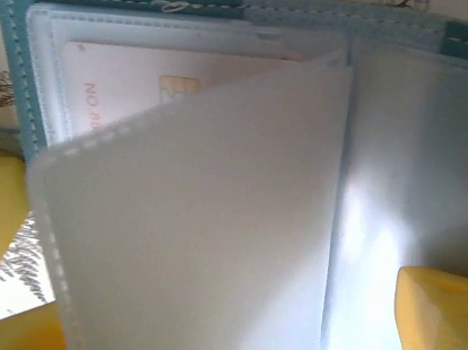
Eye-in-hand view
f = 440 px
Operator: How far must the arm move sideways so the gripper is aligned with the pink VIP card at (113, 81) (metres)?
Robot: left: 0.039 m
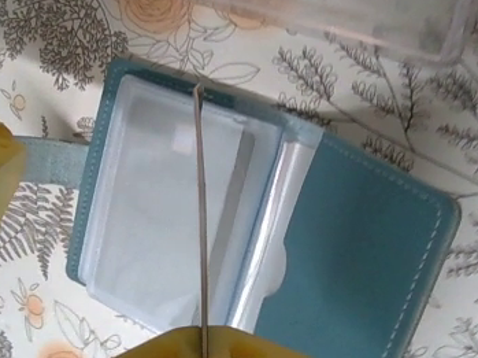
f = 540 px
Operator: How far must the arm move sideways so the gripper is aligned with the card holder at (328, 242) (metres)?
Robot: right: 0.041 m
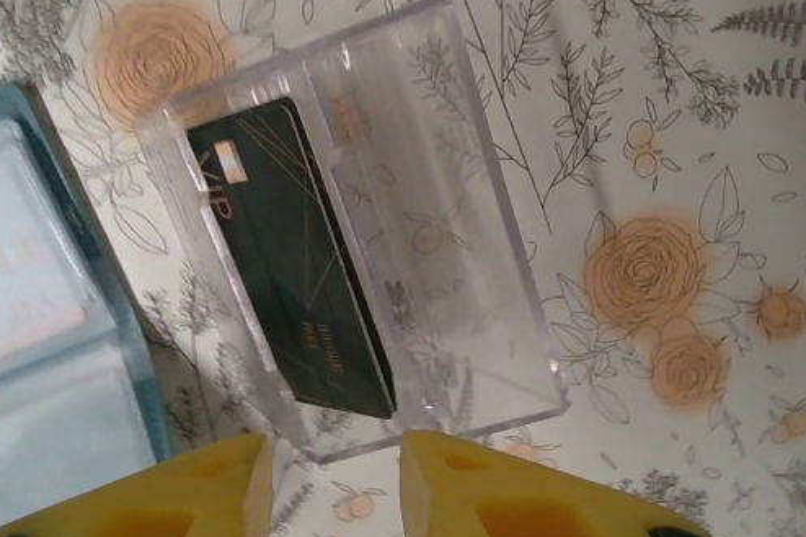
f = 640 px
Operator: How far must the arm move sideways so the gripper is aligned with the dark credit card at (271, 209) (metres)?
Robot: left: 0.015 m
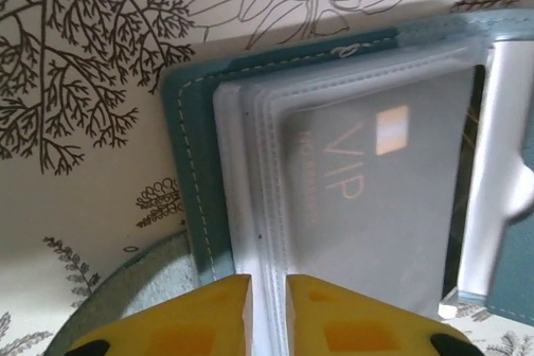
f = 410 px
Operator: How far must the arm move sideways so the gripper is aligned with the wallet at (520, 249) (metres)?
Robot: right: 0.079 m
